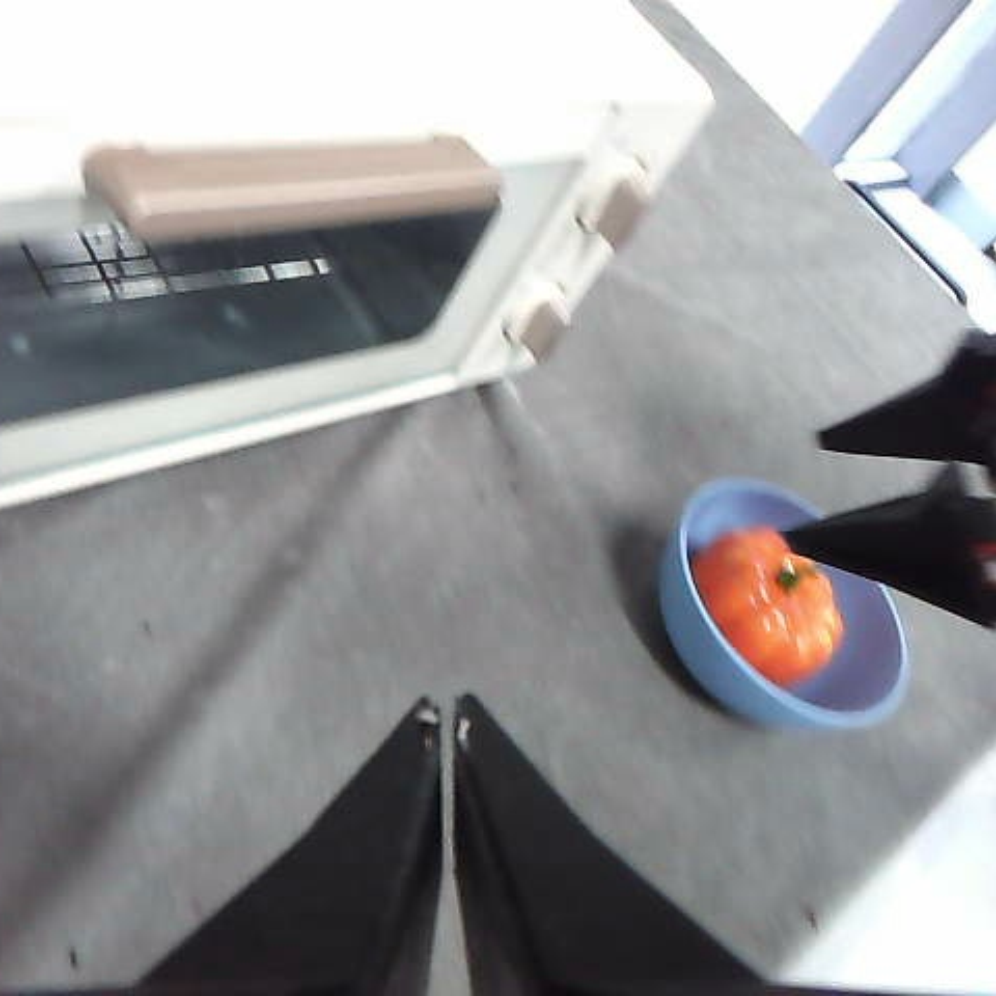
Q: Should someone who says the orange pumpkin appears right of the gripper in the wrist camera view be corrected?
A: No
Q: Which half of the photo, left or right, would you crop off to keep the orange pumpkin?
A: Left
